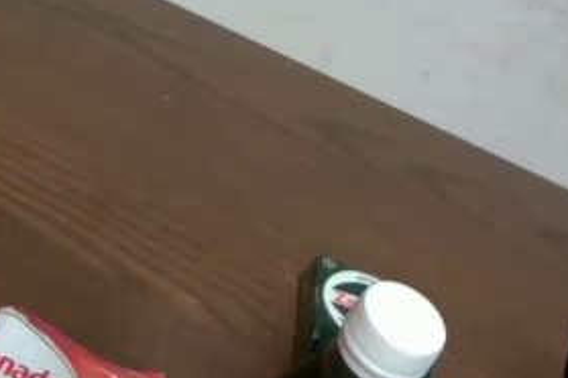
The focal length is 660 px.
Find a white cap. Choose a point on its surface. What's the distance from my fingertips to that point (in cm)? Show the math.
Where the fingertips would meet: pixel (232, 351), depth ≈ 9.5 cm
White cap: pixel (393, 332), depth ≈ 20.4 cm
Forward = object depth − fingertip depth = 20.4 − 9.5 = 10.9 cm
Right of the fingertips ≈ 4.9 cm
Down from the fingertips ≈ 3.3 cm
Straight-line distance = √(forward² + right² + down²) = √(10.9² + 4.9² + 3.3²) = 12.4 cm
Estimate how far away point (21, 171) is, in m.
0.372
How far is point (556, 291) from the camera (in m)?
0.456
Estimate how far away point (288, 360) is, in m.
0.324
